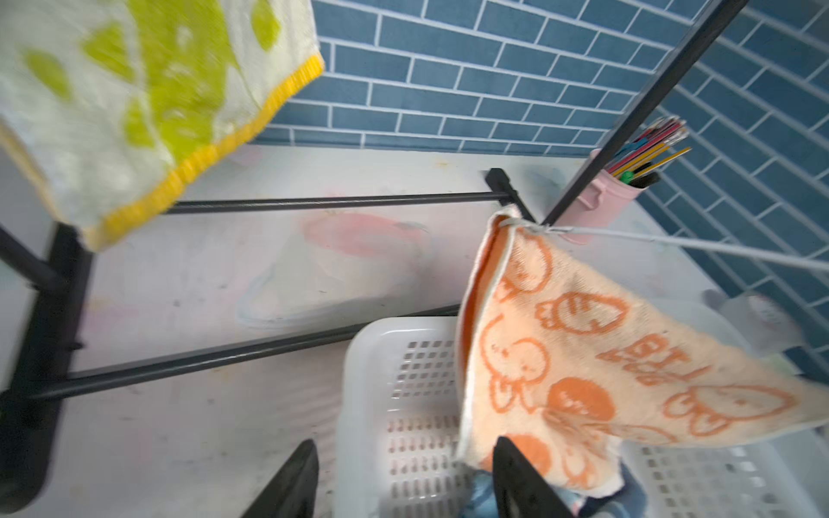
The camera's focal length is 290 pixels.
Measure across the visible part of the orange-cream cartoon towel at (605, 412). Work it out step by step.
Physical span ≈ 12.9 cm
Edge pixels: (563, 486), (662, 315)
Span in the image = sqrt((662 - 563)^2 + (486 - 315)^2) = 198 px
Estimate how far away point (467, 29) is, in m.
0.446
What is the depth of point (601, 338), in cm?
19.5
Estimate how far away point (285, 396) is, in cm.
26.4
